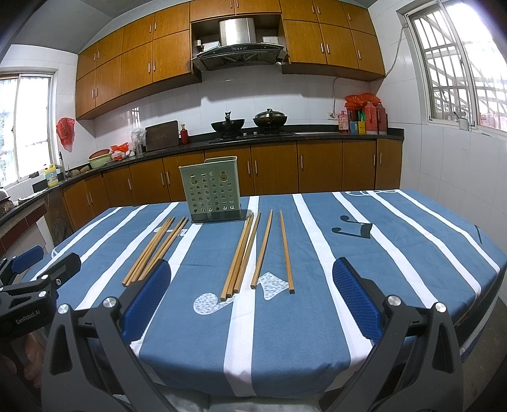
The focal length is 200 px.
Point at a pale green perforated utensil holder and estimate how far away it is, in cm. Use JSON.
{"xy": [212, 189], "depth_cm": 43.9}
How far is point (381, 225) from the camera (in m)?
0.369
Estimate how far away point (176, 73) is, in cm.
141.4
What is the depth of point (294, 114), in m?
1.930
